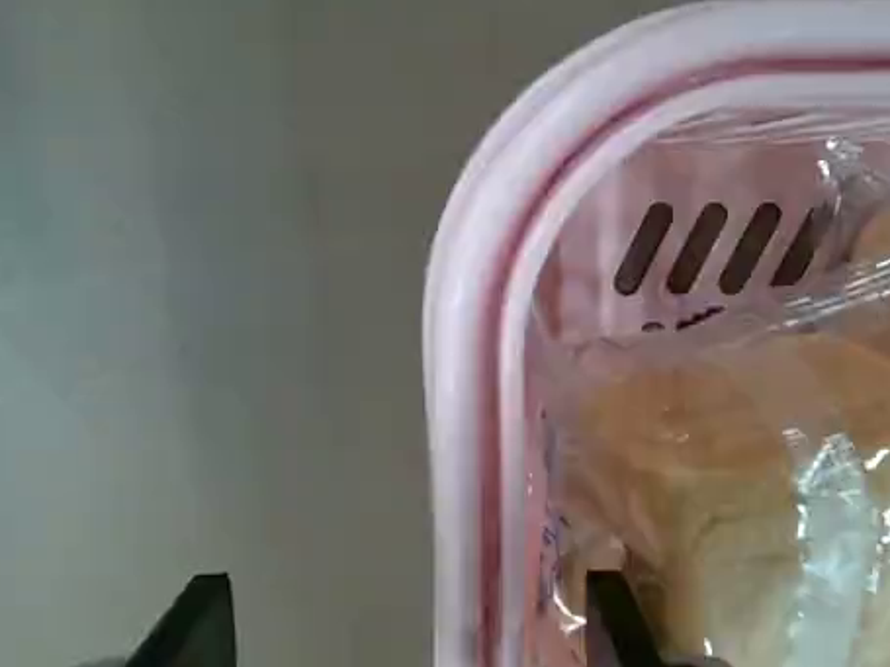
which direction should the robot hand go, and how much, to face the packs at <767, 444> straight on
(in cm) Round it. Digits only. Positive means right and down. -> [7, -3]
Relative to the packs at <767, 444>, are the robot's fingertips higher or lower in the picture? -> lower
